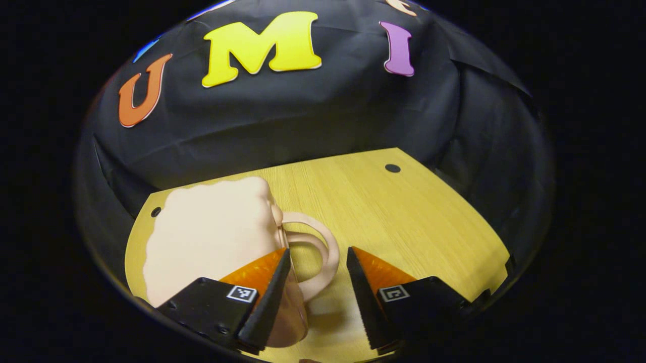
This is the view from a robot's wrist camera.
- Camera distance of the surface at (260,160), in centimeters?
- 47.2 centimeters
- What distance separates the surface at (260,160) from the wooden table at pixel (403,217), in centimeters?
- 44.0 centimeters
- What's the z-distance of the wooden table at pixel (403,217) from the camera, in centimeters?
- 31.6 centimeters
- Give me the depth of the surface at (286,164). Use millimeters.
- 509 millimeters
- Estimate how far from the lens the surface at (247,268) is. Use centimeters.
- 9.1 centimeters
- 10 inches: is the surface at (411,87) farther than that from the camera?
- yep
